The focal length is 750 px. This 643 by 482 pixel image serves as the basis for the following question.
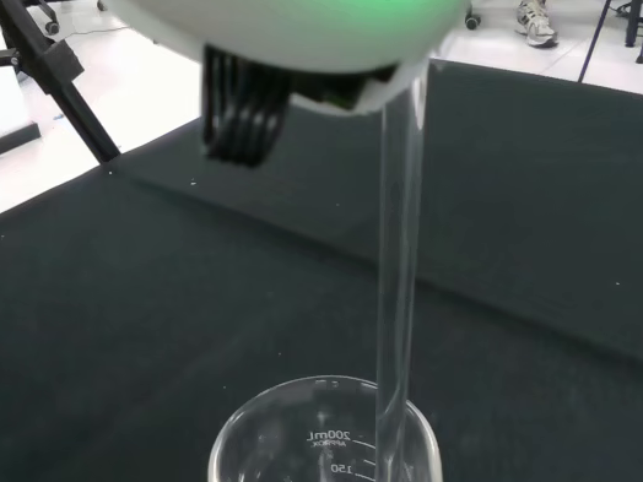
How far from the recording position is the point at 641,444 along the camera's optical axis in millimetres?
343

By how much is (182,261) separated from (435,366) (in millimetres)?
185

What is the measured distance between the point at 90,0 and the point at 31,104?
1366 mm

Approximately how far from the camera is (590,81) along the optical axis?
263.5 centimetres

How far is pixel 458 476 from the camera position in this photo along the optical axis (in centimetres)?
33.3

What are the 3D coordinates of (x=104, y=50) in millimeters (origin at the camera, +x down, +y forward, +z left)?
(-813, 3183, 923)

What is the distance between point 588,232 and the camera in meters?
0.487

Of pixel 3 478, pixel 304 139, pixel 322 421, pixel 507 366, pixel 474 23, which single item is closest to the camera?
pixel 322 421

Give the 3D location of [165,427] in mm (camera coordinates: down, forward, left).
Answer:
(92, 367, 77)

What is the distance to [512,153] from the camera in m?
0.582

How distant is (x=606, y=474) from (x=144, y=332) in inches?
9.82

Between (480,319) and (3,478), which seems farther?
(480,319)

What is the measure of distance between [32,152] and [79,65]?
1927 mm

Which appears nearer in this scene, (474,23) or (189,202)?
(189,202)

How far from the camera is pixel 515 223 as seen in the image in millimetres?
500

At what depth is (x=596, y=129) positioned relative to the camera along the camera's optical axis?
60.6 cm

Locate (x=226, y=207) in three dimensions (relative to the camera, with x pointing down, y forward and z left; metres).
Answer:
(-0.024, 0.543, 0.069)

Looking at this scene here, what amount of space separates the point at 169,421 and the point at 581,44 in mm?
2825

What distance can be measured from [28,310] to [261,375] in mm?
161

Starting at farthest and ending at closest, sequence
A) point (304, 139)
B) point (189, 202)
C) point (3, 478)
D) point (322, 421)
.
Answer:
point (304, 139) → point (189, 202) → point (3, 478) → point (322, 421)

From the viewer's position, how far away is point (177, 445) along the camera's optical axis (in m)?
0.356

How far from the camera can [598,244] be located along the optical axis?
47.4cm

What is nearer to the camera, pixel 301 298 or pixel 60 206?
pixel 301 298
